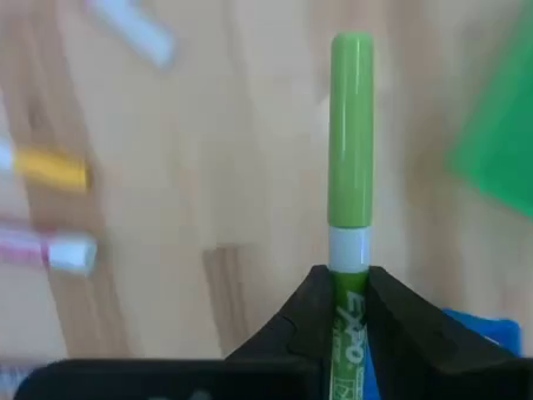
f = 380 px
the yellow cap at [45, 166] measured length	1.5 inches
